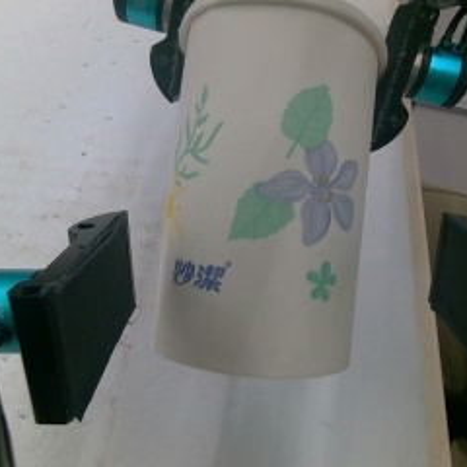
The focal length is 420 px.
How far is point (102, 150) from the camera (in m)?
0.261
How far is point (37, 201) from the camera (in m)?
0.240
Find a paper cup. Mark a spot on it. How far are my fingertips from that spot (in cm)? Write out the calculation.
Where the fingertips would meet: pixel (281, 261), depth ≈ 11.4 cm
Paper cup: pixel (287, 55), depth ≈ 9.1 cm
Forward = object depth - fingertip depth = 9.1 - 11.4 = -2.3 cm
Right of the fingertips ≈ -0.1 cm
Down from the fingertips ≈ -4.6 cm
Total distance = sqrt(forward^2 + right^2 + down^2) = sqrt((-2.3)^2 + (-0.1)^2 + (-4.6)^2) = 5.1 cm
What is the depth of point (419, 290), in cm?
22.6
